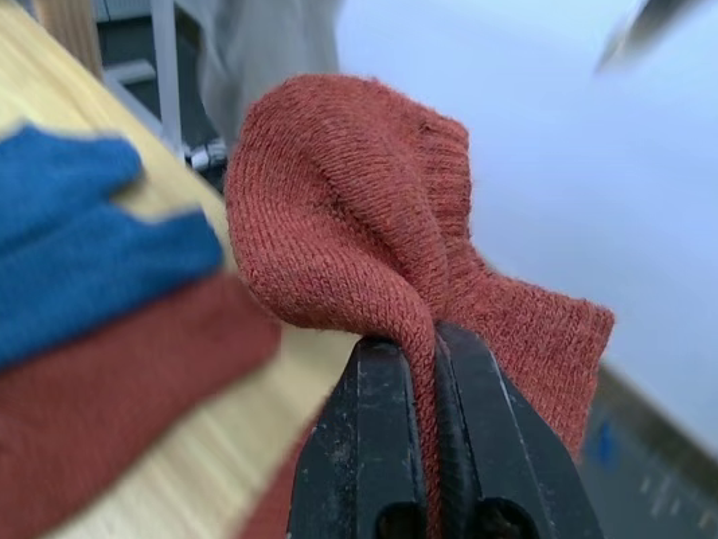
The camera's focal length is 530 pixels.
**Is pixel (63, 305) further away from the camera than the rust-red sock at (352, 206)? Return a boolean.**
True

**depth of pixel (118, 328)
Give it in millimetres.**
Roughly 269 mm.

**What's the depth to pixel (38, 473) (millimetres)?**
It's 208 mm away.

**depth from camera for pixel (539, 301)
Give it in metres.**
It's 0.114 m away.

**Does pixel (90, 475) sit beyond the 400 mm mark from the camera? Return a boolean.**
False

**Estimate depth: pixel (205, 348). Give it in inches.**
10.6 in.

